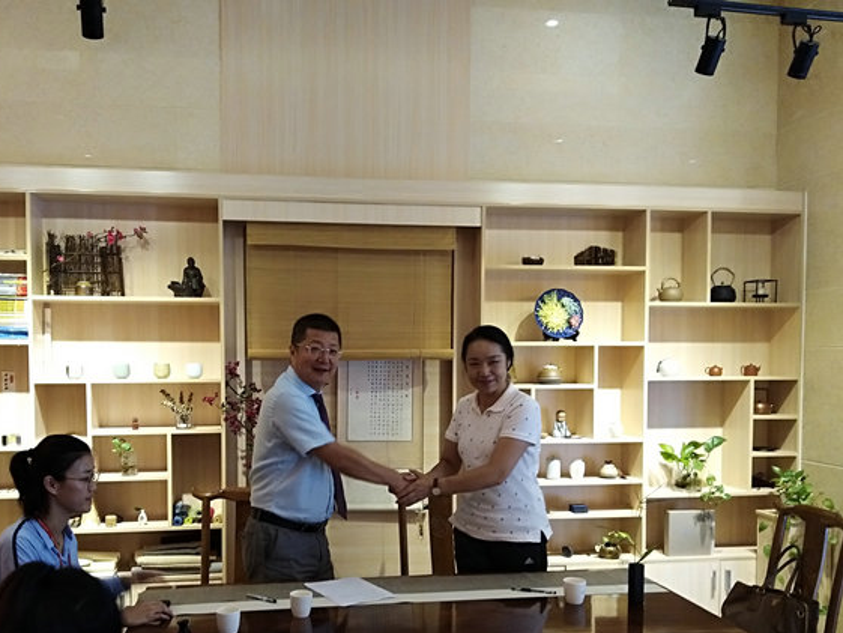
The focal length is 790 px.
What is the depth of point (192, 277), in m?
3.86
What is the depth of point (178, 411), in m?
3.77
